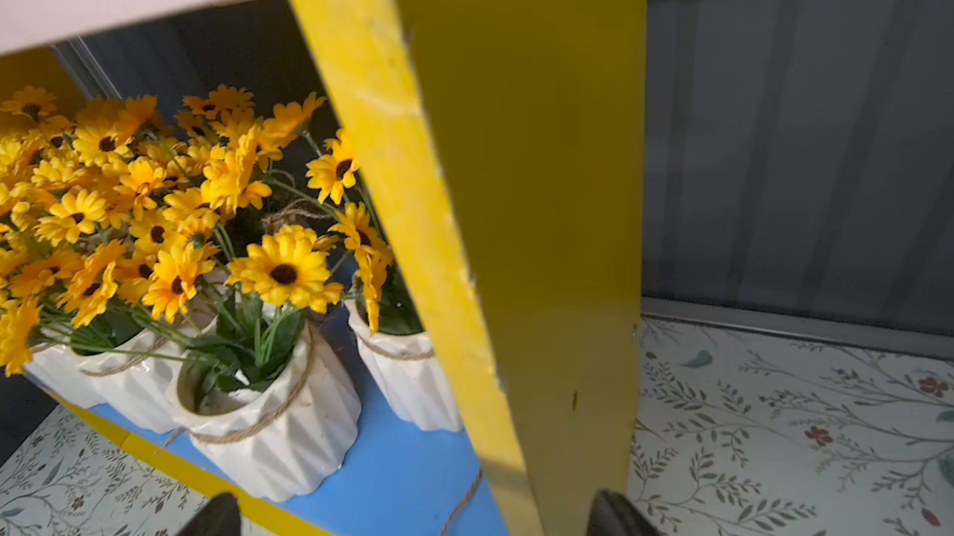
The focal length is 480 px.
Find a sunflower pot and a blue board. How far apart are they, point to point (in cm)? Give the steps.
Sunflower pot: at (278, 437), depth ≈ 24.6 cm
Blue board: at (382, 504), depth ≈ 27.1 cm
Difference in the image plane ≈ 6.8 cm
Depth difference = 27.1 - 24.6 = 2.5 cm
Straight-line distance = √(difference in the image plane² + depth difference²) = √(6.8² + 2.5²) = 7.2 cm
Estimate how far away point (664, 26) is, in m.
0.35
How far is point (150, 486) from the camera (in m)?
0.50
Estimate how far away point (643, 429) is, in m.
0.40
